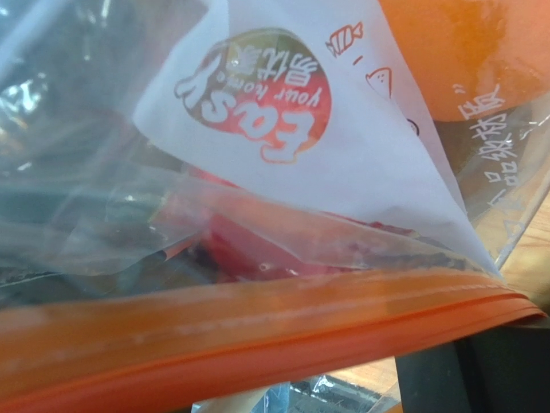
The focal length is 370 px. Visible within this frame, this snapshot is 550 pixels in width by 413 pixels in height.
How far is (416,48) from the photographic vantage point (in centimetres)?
15.8

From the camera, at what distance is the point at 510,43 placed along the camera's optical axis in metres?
0.145

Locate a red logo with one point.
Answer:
(262, 95)

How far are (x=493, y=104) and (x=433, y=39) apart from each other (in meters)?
0.039

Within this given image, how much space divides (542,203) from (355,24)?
12.7 centimetres

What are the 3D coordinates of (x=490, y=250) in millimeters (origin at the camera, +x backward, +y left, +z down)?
(-198, -120, 25)

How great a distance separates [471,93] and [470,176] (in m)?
0.042

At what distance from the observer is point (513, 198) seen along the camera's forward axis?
178 millimetres

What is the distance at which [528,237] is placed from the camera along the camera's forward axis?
187 mm

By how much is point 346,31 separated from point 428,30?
35 millimetres

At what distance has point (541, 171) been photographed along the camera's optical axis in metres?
0.167

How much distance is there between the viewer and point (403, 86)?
0.525ft

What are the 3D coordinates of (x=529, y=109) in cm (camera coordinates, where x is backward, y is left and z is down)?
(-15.5, -11.2, -4.3)

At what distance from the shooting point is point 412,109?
0.525ft

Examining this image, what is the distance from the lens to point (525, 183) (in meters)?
0.173
